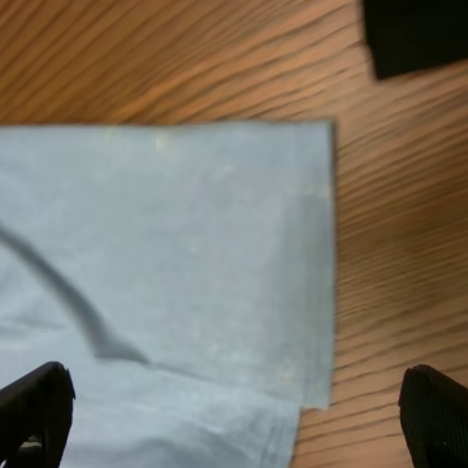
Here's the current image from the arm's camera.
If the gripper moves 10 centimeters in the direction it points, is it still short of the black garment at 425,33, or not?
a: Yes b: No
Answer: a
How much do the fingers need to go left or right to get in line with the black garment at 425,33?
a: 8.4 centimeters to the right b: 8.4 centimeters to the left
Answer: a
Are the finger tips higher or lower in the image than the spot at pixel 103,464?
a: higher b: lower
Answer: a
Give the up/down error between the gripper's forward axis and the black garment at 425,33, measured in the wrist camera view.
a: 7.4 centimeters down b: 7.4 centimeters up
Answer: b
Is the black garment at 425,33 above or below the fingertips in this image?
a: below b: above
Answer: b
